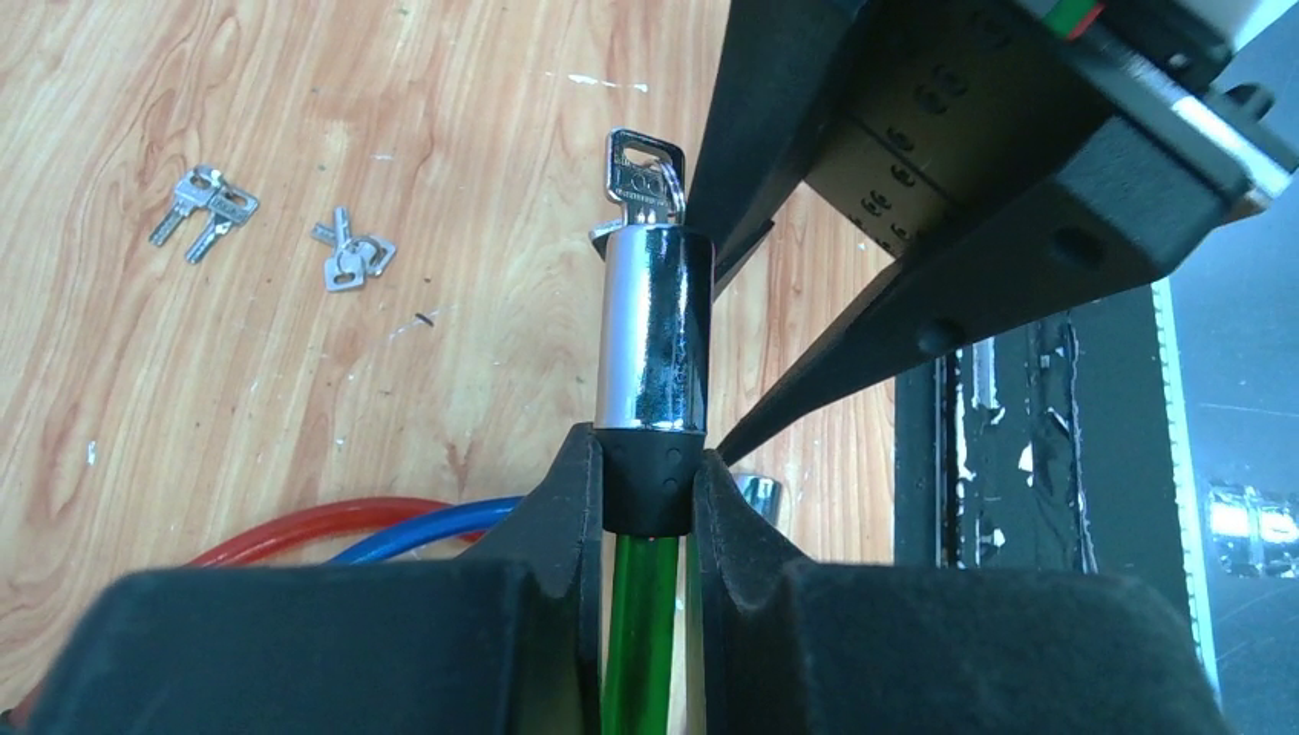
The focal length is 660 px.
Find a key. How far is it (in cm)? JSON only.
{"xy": [201, 184], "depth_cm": 30.7}
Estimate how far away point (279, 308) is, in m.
0.30
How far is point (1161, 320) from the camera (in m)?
0.36
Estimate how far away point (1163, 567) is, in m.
0.32
